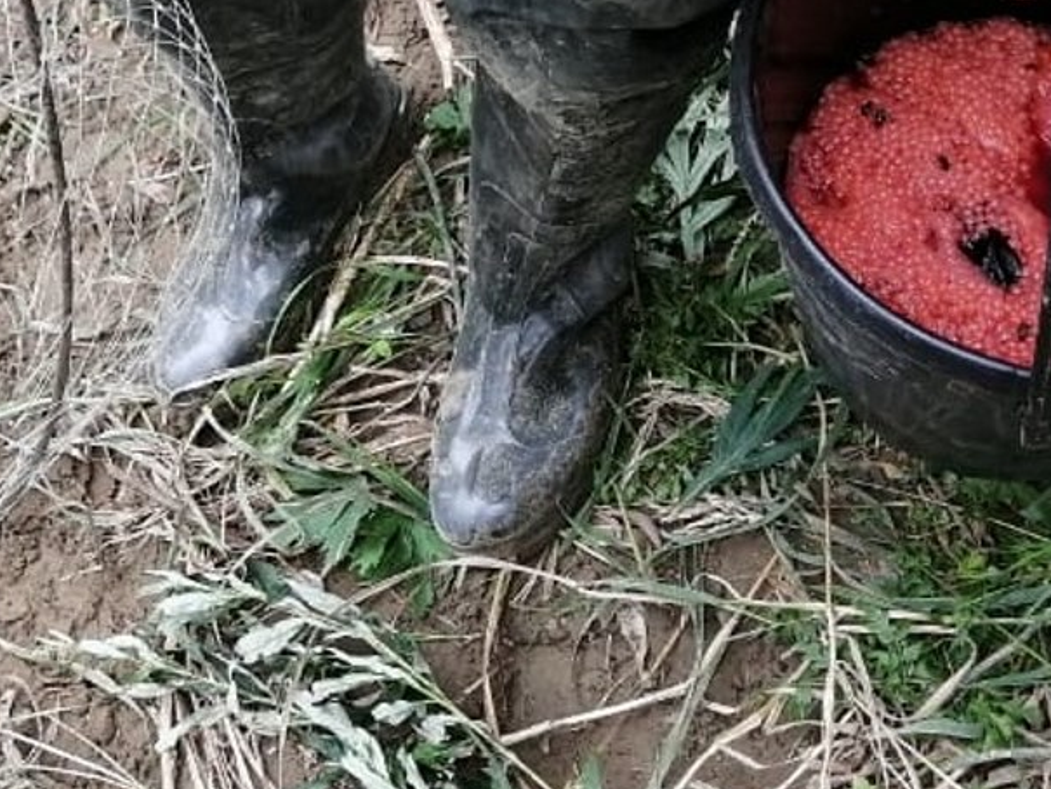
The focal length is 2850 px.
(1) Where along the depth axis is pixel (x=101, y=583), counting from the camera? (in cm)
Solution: 163.3 centimeters
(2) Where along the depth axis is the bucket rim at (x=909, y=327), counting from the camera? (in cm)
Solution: 120.1 centimeters
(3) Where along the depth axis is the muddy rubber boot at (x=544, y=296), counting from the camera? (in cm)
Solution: 155.6 centimeters
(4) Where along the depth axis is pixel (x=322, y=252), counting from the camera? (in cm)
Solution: 170.3 centimeters
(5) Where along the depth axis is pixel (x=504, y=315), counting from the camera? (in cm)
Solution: 156.5 centimeters
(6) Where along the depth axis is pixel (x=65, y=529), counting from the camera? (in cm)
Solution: 165.5 centimeters
